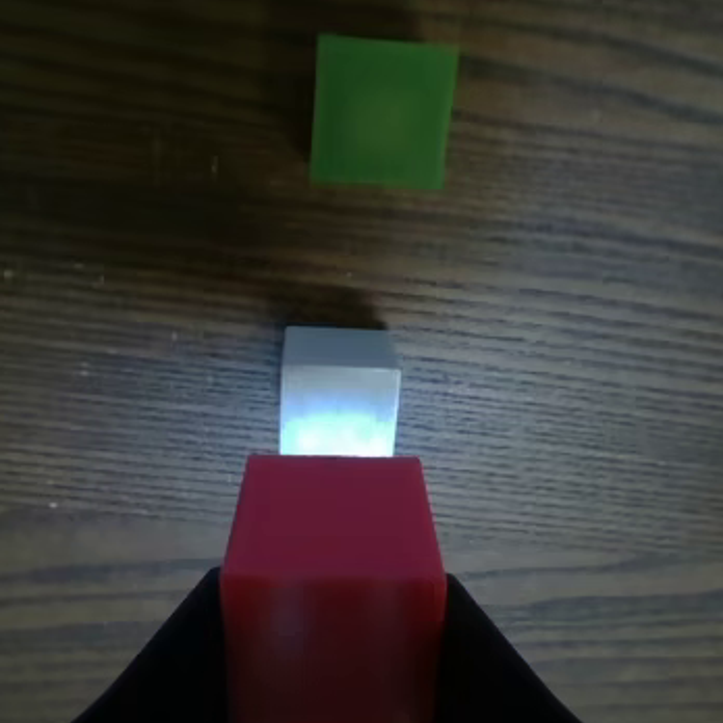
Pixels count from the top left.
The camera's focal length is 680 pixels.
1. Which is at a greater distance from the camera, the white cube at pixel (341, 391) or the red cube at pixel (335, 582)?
The white cube.
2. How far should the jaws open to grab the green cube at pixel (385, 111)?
Around 1.0 inches.
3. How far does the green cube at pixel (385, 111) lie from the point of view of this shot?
Around 4.9 inches.
